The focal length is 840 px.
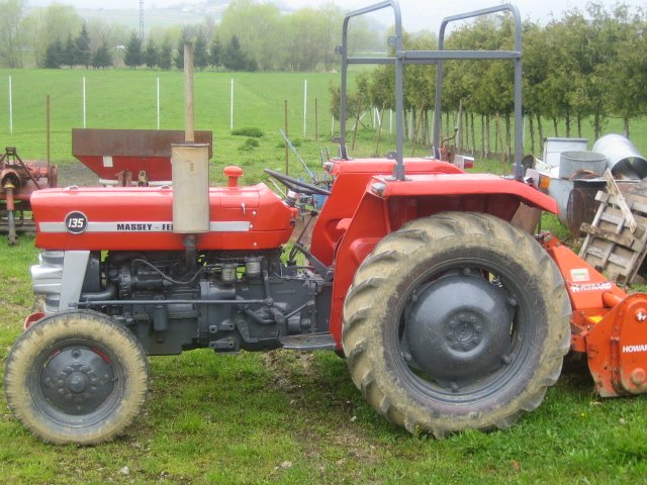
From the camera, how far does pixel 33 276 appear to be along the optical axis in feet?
15.5

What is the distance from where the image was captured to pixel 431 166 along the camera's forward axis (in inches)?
206

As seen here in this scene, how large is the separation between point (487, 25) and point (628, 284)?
13.4 metres

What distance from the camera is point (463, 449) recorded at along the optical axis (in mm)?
4285

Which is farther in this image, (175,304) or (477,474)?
(175,304)

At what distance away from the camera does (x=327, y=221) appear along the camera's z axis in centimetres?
532

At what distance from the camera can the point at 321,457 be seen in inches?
172

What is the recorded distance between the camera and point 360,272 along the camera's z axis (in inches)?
173

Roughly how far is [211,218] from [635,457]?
2539 millimetres

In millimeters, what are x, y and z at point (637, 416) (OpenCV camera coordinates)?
(1692, 940, 4539)

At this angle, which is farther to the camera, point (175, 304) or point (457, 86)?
point (457, 86)

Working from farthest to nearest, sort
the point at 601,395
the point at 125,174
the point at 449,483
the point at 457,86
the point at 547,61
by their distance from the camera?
the point at 457,86 → the point at 547,61 → the point at 125,174 → the point at 601,395 → the point at 449,483

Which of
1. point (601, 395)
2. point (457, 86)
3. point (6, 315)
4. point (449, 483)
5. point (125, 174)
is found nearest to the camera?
point (449, 483)

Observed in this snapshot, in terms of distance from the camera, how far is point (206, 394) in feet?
17.4

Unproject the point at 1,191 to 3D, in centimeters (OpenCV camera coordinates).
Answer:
(-401, -64, 1048)

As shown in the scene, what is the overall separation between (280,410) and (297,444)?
1.74ft

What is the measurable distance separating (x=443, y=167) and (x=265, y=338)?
1.54 meters

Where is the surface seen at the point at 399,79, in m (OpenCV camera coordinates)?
(0.39, -0.84, 4.35)

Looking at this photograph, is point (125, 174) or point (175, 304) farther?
point (125, 174)

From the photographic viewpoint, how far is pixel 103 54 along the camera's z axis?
208 ft

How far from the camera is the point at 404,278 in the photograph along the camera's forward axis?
433cm

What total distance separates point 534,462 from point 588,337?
0.92 meters

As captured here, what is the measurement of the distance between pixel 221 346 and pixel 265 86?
4554cm
